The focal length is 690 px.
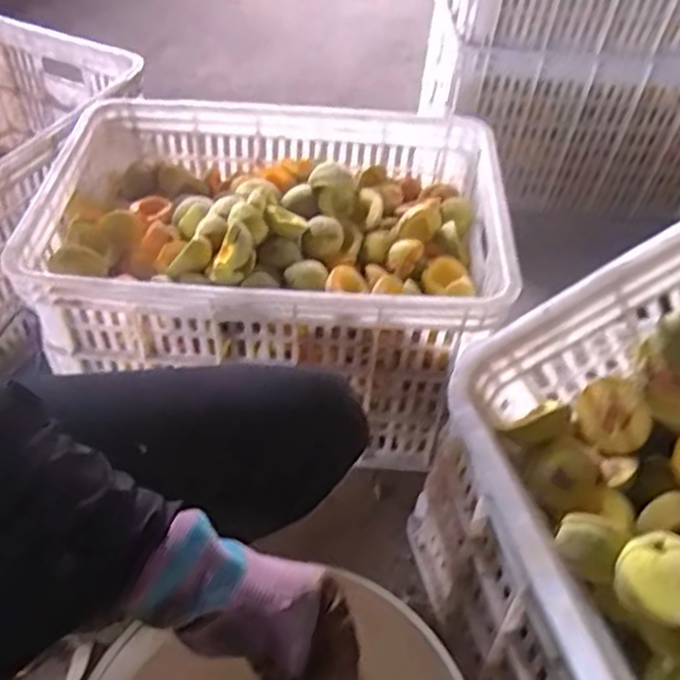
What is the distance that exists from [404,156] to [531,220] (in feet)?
1.678

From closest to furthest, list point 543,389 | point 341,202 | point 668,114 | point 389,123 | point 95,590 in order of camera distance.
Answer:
point 95,590 → point 543,389 → point 341,202 → point 389,123 → point 668,114

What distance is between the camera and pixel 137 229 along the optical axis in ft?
2.643

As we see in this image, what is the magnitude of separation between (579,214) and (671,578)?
42.96 inches

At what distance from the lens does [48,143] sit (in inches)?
33.82

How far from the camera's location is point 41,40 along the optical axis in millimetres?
1073

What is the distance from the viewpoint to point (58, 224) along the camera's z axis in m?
0.771

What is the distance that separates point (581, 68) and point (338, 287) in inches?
27.57

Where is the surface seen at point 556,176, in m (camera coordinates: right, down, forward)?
(0.403, -0.307, 1.329)

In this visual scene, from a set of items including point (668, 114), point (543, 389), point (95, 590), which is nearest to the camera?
point (95, 590)

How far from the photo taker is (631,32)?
1176mm

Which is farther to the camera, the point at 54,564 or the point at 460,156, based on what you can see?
the point at 460,156

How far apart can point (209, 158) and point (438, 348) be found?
457 millimetres

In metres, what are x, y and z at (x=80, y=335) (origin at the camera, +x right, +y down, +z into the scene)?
(-0.281, -0.005, 0.729)

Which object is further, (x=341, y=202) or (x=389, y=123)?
(x=389, y=123)

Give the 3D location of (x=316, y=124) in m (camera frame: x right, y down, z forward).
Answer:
(-0.033, -0.287, 0.925)

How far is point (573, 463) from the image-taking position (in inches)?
19.31

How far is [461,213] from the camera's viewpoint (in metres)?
0.875

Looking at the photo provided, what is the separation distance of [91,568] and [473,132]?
29.83 inches

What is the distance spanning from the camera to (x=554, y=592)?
0.392 m

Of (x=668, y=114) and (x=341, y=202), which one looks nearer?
(x=341, y=202)

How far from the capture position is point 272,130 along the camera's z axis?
3.075 ft

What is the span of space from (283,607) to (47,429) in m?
0.155
